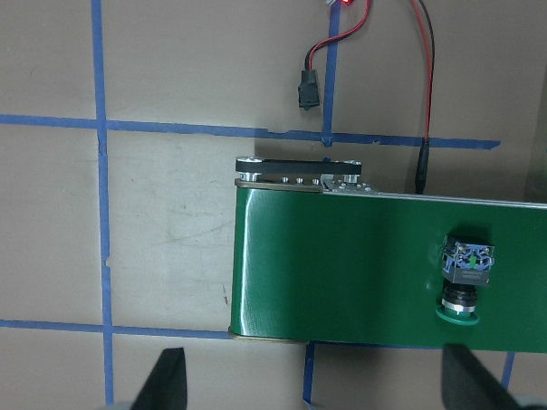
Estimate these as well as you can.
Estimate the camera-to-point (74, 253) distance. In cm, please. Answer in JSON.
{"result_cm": 48}

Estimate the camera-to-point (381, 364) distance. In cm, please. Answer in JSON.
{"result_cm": 50}

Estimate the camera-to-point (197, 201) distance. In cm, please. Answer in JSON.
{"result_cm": 46}

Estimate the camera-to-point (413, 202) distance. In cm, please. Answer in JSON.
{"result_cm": 38}

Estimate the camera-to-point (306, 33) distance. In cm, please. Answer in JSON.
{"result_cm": 42}

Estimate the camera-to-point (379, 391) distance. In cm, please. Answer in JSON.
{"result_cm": 51}

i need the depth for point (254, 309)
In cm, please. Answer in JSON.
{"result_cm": 41}

